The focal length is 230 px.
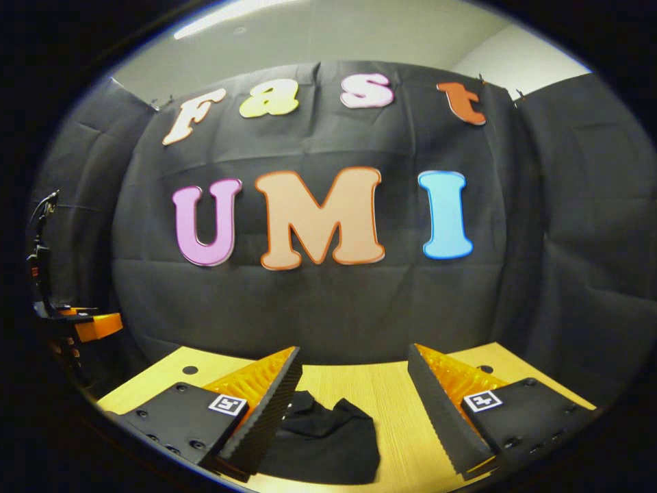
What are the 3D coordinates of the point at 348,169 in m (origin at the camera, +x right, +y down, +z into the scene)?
(0.055, -0.257, 0.623)

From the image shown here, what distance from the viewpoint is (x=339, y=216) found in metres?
0.634

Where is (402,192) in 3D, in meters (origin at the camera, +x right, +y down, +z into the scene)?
(0.213, -0.187, 0.625)

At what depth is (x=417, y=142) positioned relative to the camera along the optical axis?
2.007 ft

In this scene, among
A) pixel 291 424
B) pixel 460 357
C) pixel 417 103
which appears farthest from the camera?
pixel 417 103

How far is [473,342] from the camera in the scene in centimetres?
59.5

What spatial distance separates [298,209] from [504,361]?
0.812 metres

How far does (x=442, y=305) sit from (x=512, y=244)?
35.2 cm

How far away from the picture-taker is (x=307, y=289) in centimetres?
64.5

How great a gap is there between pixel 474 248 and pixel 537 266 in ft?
1.105

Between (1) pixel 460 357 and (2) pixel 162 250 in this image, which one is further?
(2) pixel 162 250

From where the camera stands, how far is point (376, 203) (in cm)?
63.0

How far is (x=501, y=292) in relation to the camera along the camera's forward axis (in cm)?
58.4

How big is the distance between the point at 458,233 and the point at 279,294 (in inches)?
22.86

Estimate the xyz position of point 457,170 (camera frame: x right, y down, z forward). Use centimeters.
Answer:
(40.1, -29.0, 60.0)

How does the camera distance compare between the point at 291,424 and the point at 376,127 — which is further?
the point at 376,127

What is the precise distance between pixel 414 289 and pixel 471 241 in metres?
0.251

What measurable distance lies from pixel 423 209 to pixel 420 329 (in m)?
0.420

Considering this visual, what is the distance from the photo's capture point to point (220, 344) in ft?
2.152

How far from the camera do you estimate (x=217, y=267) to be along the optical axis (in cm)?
65.4

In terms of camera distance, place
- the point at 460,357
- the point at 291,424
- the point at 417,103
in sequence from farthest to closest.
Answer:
the point at 417,103 → the point at 460,357 → the point at 291,424

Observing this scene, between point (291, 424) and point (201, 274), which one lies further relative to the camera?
point (201, 274)

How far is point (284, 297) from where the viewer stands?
0.648 m
